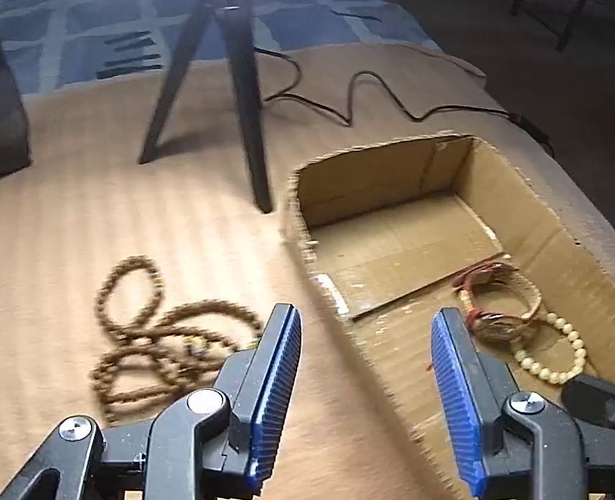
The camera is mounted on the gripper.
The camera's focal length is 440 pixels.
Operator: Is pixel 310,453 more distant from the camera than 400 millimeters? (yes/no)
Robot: No
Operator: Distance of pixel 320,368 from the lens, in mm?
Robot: 264 millimeters
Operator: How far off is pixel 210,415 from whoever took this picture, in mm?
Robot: 80 millimeters
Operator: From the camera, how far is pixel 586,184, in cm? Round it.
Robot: 93 centimeters
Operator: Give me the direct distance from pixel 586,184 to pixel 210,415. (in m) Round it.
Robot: 1.12 meters
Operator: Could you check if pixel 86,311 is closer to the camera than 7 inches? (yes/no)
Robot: No
